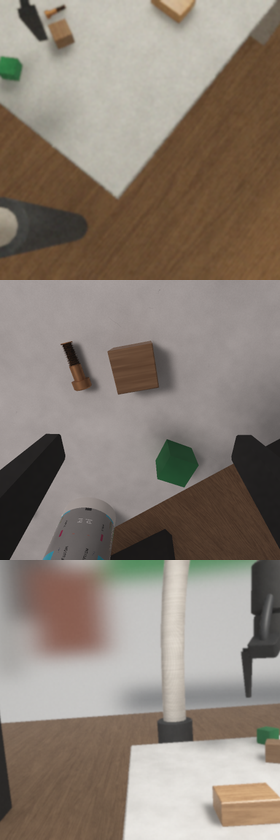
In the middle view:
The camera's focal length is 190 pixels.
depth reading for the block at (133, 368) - 5.5 inches
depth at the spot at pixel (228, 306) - 5.9 inches
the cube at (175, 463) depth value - 7.0 inches
